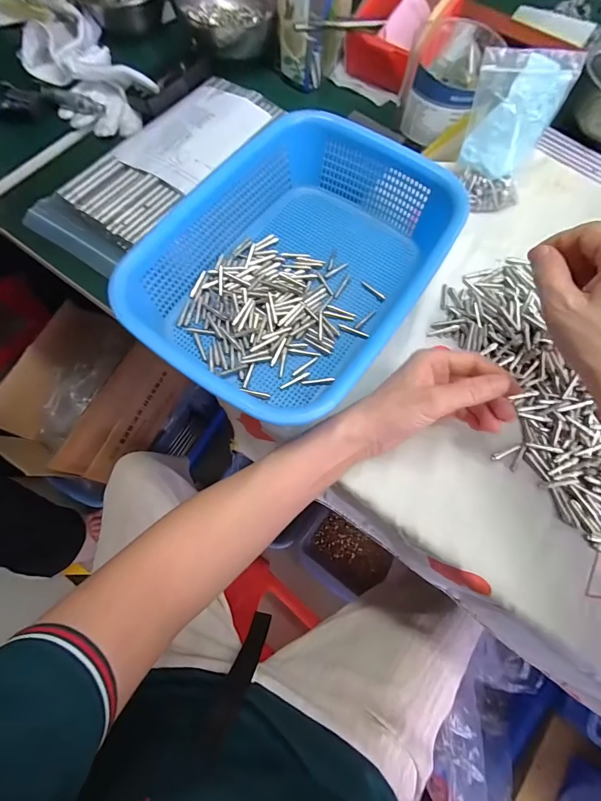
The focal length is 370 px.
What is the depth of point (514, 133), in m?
0.36
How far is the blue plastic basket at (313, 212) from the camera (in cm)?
33.5
